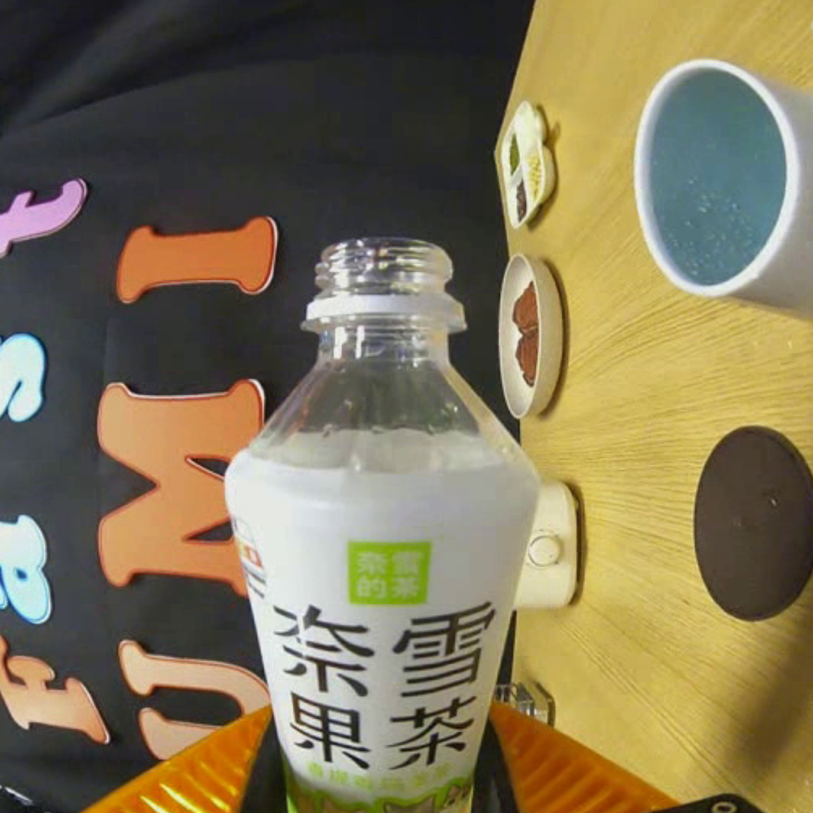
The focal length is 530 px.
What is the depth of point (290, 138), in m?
0.74
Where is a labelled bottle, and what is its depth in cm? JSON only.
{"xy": [384, 480], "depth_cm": 7.7}
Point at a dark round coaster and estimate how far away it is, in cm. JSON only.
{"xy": [758, 496], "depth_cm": 19.1}
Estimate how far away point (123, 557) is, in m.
0.78
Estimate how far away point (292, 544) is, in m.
0.08
